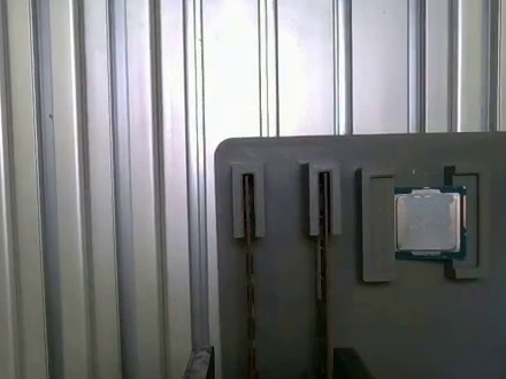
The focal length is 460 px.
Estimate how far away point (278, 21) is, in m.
0.23
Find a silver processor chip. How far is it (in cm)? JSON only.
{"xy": [429, 214], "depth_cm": 22.6}
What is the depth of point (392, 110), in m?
0.24
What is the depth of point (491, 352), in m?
0.24
